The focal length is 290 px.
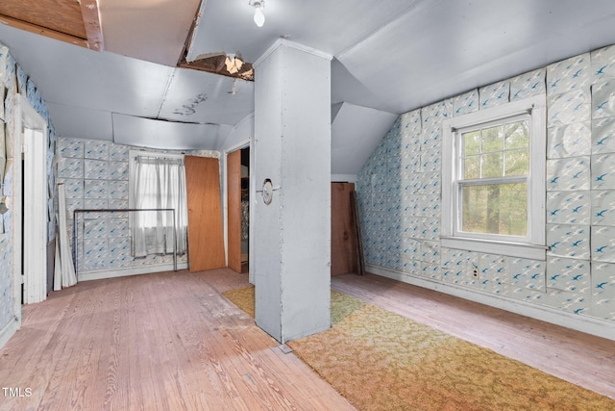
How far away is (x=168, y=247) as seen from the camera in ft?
16.1

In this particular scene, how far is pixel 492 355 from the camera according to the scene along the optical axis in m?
2.13

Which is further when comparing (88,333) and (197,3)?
(88,333)

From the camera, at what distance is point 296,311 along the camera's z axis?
2412 millimetres

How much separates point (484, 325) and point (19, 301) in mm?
4259

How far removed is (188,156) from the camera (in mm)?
4965

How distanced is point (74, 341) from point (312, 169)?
2.44 m

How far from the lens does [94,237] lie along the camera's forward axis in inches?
173

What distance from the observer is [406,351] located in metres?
2.19

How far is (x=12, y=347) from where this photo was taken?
226 cm

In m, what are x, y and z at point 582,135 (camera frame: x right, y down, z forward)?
(2.42, -0.62, 2.54)

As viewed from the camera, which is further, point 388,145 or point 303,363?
point 388,145

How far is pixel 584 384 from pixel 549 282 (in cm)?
112

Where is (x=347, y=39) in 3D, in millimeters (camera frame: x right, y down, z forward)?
(328, -1361, 2379)

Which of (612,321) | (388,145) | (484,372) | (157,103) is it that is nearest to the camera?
(484,372)

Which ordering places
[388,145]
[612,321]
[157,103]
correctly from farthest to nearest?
1. [388,145]
2. [157,103]
3. [612,321]

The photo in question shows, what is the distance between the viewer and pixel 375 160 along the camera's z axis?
180 inches

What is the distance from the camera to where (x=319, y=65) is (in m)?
2.55

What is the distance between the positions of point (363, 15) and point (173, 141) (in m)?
3.77

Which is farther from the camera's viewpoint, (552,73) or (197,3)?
(552,73)

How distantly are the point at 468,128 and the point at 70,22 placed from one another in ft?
12.9

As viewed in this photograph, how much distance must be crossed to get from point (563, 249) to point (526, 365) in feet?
4.08

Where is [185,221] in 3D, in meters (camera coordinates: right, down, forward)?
(-2.10, 0.28, 4.99)
